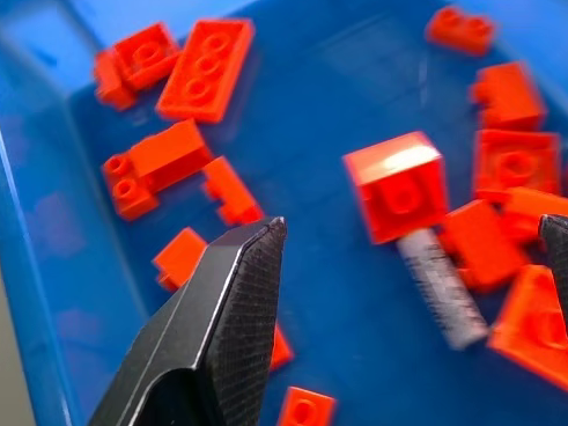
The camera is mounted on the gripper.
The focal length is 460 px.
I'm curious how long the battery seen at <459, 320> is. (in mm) 43
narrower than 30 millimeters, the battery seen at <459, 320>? yes
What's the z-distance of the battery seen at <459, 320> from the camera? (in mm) 151
